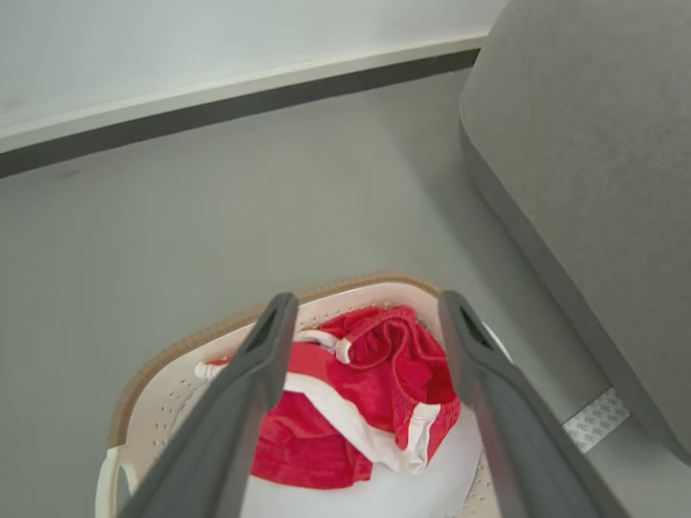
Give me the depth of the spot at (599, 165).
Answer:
317 mm
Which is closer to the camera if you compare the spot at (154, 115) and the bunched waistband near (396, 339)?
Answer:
The bunched waistband near (396, 339)
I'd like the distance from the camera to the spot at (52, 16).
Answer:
376 mm
